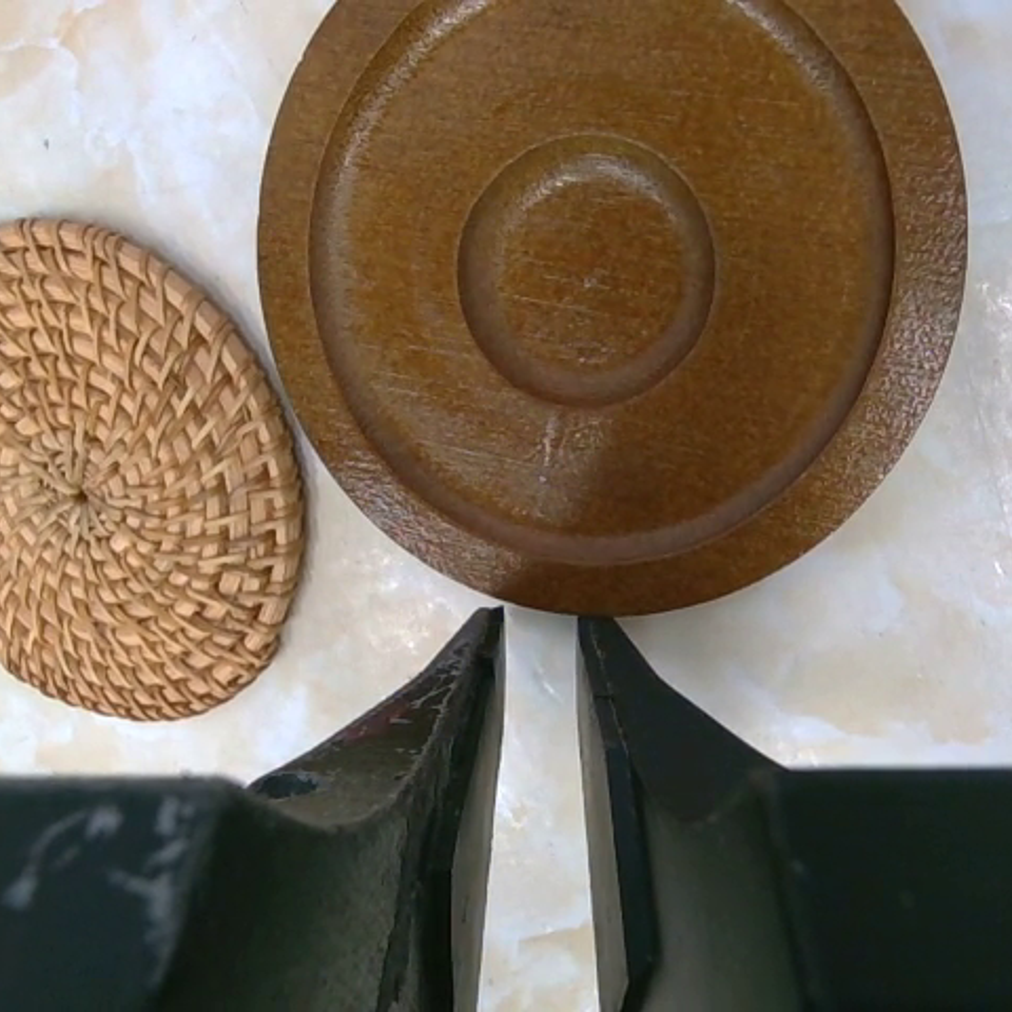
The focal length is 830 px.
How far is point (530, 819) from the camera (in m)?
0.166
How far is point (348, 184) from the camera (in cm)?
13.0
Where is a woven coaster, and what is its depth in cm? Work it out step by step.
Position in the image: (95, 479)
Edge pixels: (95, 228), (95, 709)
Size in the image = 709 - 228 = 481 px
Real size ≈ 10.4 cm
Depth = focal length · real size / size in the image = 830 · 10.4 / 481 = 17.9 cm
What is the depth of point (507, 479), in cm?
13.8
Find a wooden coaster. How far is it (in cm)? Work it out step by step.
Position in the image: (612, 268)
Edge pixels: (264, 306), (958, 306)
Size in the image = 958 - 264 = 694 px
Real size ≈ 10.8 cm
Depth = focal length · real size / size in the image = 830 · 10.8 / 694 = 12.9 cm
